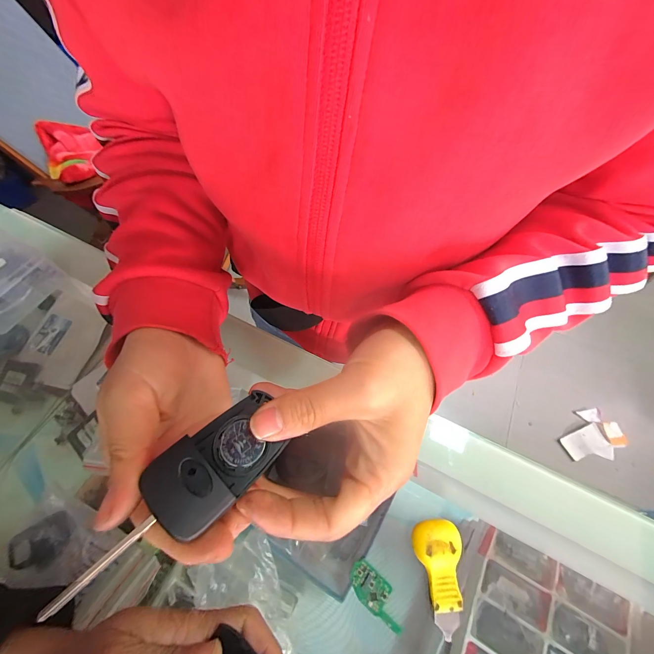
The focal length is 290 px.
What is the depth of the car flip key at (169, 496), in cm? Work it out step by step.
Endpoints: (36, 618), (270, 399)
Real span ~ 13.1 cm
Span in pixels = sqrt((270 - 36)**2 + (618 - 399)**2) = 320 px
Depth = focal length * real span / span in pixels = 290 * 13.1 / 320 = 11.9 cm
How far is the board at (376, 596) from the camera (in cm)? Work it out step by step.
Endpoints: (350, 577), (401, 628)
Real span ~ 5.5 cm
Span in pixels = sqrt((401 - 350)**2 + (628 - 577)**2) = 72 px
Depth = focal length * real span / span in pixels = 290 * 5.5 / 72 = 22.2 cm
